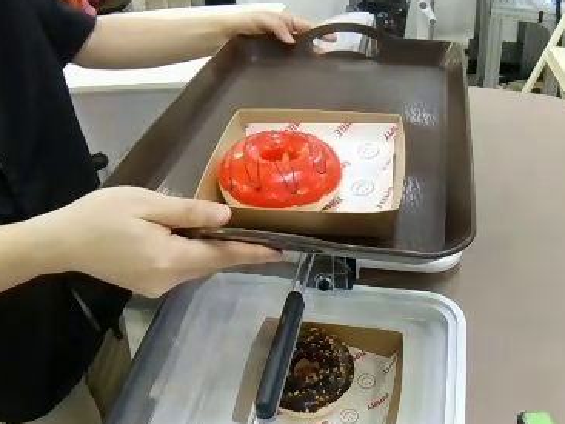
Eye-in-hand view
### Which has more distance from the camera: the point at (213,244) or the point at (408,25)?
point at (408,25)

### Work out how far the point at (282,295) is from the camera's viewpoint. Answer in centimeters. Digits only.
61.3

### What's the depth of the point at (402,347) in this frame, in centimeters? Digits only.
53.5

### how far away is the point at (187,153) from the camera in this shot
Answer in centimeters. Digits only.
56.8

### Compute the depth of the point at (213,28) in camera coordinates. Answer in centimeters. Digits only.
67.3

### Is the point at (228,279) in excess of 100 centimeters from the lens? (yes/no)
No.

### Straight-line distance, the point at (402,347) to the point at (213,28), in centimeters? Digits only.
44.1

